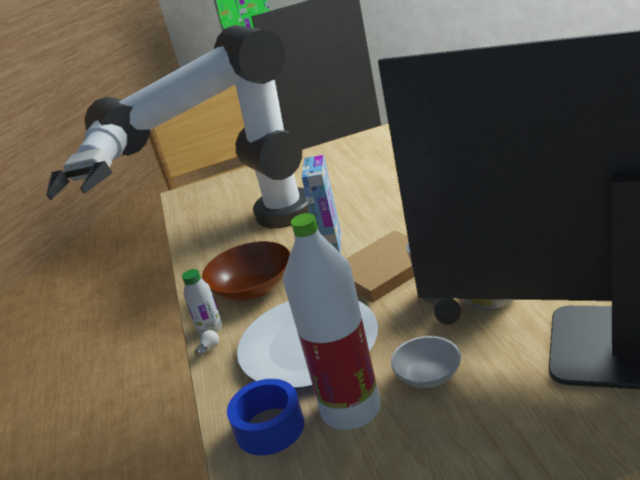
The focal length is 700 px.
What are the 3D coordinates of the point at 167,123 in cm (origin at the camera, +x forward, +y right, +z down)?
(269.8, -58.8, -44.9)

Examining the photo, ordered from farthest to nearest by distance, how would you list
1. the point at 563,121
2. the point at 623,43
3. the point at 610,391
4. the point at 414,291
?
1. the point at 414,291
2. the point at 610,391
3. the point at 563,121
4. the point at 623,43

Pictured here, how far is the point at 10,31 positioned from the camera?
330.4 centimetres

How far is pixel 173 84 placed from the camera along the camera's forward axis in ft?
4.546

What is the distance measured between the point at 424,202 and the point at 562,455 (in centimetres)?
36.4

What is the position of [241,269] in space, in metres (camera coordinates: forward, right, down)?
(1.369, -0.154, 0.058)

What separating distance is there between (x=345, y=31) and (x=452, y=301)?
2.358m

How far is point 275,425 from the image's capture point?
933mm

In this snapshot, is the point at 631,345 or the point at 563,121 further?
the point at 631,345

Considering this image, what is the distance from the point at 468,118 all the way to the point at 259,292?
1.757 ft

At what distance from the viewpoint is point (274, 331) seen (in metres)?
1.183

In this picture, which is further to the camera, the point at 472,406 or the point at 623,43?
the point at 472,406

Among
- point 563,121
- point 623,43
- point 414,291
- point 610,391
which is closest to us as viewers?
point 623,43

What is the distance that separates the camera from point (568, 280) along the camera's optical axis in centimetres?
95.3

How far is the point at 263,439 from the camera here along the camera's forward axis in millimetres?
940

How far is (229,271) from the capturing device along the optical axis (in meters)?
1.361

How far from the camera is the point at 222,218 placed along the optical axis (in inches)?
63.35

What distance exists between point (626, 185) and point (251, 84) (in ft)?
2.564

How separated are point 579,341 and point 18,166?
305.2cm

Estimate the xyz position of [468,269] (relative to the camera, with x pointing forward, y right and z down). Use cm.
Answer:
(99.3, 21.1, 4.2)

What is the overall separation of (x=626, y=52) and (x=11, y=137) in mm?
3160

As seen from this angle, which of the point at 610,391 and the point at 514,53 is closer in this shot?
the point at 514,53

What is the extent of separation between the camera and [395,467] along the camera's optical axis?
0.891 metres
